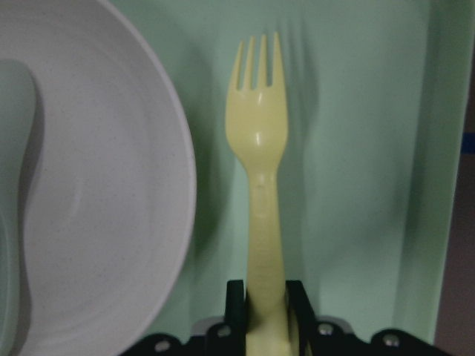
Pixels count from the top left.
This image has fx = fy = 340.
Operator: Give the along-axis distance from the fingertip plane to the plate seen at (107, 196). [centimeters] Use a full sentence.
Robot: The plate seen at (107, 196) lies ahead of the gripper tips, along the gripper axis, by 2.1 centimeters.
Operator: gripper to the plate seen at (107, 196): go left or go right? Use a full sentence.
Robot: For alignment with the plate seen at (107, 196), the direction of travel is left.
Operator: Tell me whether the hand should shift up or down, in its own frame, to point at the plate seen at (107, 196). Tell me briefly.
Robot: The gripper should go up.
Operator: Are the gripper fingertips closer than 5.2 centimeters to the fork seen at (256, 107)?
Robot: No
